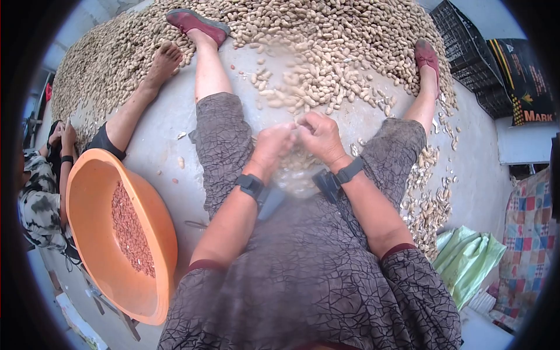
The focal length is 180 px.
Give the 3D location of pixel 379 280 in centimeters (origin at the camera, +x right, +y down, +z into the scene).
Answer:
(12.5, 14.7, 20.3)

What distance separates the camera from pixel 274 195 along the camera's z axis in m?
0.345

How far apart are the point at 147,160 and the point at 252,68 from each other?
44.4 cm

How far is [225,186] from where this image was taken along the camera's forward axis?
0.339 m

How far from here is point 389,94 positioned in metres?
0.487

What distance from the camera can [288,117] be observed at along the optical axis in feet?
1.528

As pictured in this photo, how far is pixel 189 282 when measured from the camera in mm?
192

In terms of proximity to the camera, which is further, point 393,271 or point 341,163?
point 341,163

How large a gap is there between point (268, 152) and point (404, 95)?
0.526 m

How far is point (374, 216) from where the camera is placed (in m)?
0.310

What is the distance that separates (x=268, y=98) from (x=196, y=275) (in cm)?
45.0

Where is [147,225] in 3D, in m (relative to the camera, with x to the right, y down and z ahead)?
(-0.276, 0.093, 0.255)

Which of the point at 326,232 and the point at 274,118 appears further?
the point at 274,118

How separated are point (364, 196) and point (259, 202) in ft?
0.662

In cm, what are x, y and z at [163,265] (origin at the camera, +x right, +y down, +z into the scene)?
(-25.2, 17.3, 25.6)

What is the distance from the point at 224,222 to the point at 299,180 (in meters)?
0.239

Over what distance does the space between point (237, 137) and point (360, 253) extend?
0.330 metres

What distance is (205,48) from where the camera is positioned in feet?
1.247

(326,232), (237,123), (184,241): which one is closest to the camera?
(326,232)

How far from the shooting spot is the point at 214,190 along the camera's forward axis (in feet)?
1.127

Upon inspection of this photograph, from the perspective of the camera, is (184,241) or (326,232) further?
(184,241)

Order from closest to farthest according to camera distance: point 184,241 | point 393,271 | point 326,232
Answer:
1. point 393,271
2. point 326,232
3. point 184,241

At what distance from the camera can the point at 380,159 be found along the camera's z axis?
377 mm
